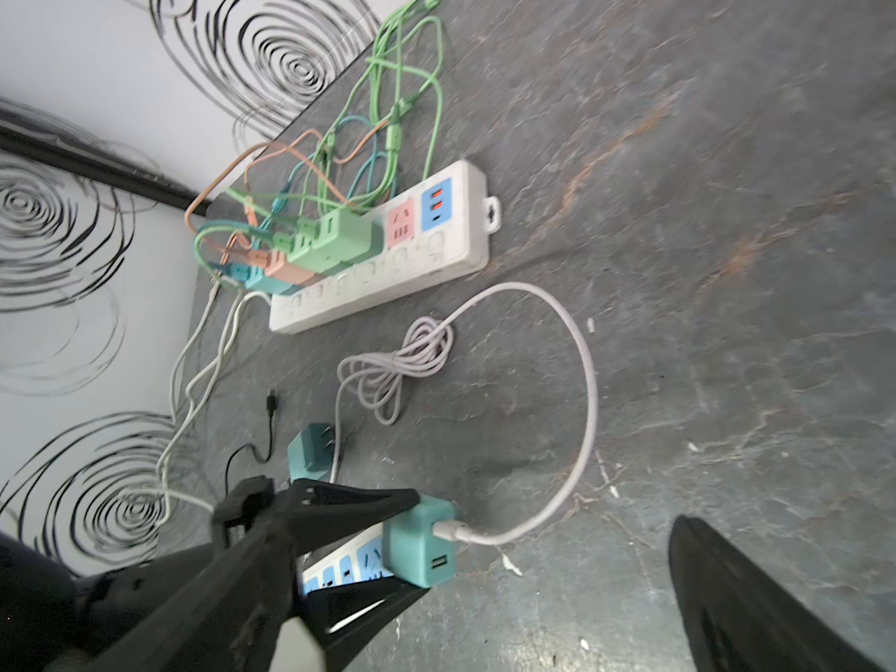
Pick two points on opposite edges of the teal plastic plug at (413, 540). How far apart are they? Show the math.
True size: about 4.4 cm
Endpoints: (382, 540), (453, 542)
Size in pixels = sqrt((453 - 382)^2 + (542 - 540)^2) = 71 px
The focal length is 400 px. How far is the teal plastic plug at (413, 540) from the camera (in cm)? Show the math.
Depth = focal length * true size / size in pixels = 400 * 4.4 / 71 = 24.8 cm
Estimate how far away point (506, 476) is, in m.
0.27
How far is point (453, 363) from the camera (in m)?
0.32
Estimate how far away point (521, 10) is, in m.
0.34
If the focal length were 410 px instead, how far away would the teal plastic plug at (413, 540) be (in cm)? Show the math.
Depth = focal length * true size / size in pixels = 410 * 4.4 / 71 = 25.4 cm
